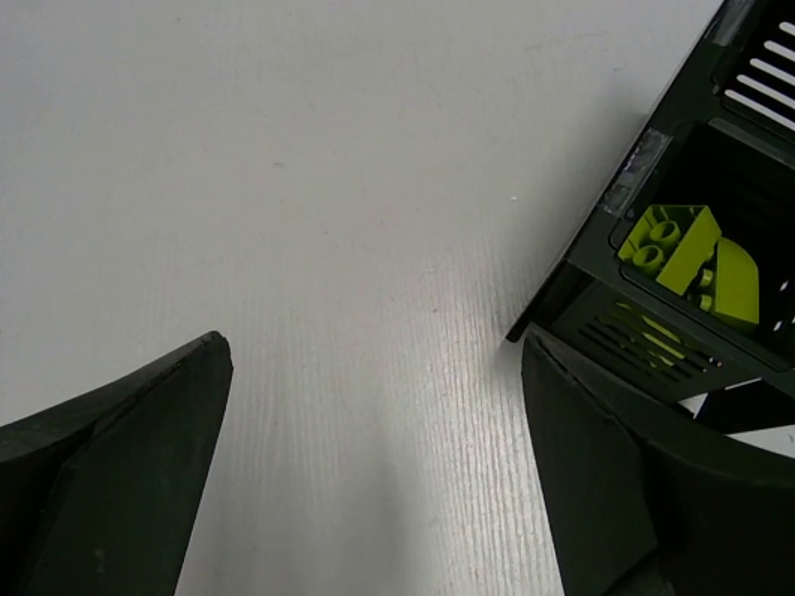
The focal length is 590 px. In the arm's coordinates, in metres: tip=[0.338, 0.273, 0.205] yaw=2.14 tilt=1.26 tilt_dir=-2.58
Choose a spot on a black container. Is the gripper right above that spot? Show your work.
Black container: pixel (761, 132)
Where the gripper would land: (375, 434)
Error right in the picture ≈ 0.157 m
Error up in the picture ≈ 0.106 m
Picture right, in the arm's axes = (cos(yaw), sin(yaw)) = (cos(2.14), sin(2.14)) = (-0.539, 0.842)
Picture up, in the arm's axes = (-sin(yaw), cos(yaw)) = (-0.842, -0.539)
Move = error right × picture right + error up × picture up = 0.157 × (-0.539, 0.842) + 0.106 × (-0.842, -0.539) = (-0.174, 0.075) m
New position = tip + move = (0.338, 0.273) + (-0.174, 0.075) = (0.164, 0.348) m
Distance to move = √((-0.174)² + 0.075²) = 0.189 m
Lined up (within 0.02 m)? 0.189 ≥ 0.02, so no
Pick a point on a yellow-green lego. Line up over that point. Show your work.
Yellow-green lego: pixel (671, 243)
Where the gripper would land: (375, 434)
Error right in the picture ≈ 0.137 m
Error up in the picture ≈ 0.079 m
Picture right, in the arm's axes = (cos(yaw), sin(yaw)) = (cos(2.14), sin(2.14)) = (-0.539, 0.842)
Picture up, in the arm's axes = (-sin(yaw), cos(yaw)) = (-0.842, -0.539)
Move = error right × picture right + error up × picture up = 0.137 × (-0.539, 0.842) + 0.079 × (-0.842, -0.539) = (-0.140, 0.073) m
New position = tip + move = (0.338, 0.273) + (-0.140, 0.073) = (0.198, 0.346) m
Distance to move = √((-0.140)² + 0.073²) = 0.158 m
Lined up before the move (within 0.02 m)? 0.158 ≥ 0.02, so no
